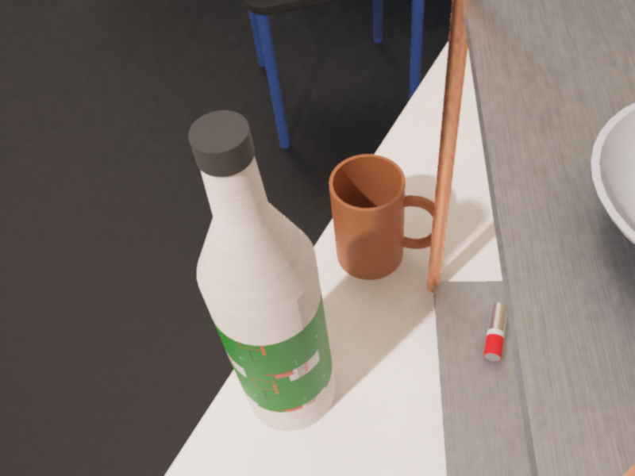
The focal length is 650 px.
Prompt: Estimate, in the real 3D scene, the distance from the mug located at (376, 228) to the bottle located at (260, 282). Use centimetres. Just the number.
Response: 20.0

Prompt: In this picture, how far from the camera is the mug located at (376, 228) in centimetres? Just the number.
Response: 55.3

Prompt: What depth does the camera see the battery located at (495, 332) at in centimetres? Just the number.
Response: 54.5

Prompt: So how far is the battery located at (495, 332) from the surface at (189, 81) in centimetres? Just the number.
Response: 171.5

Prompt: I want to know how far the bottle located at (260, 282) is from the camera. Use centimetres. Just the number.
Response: 37.5

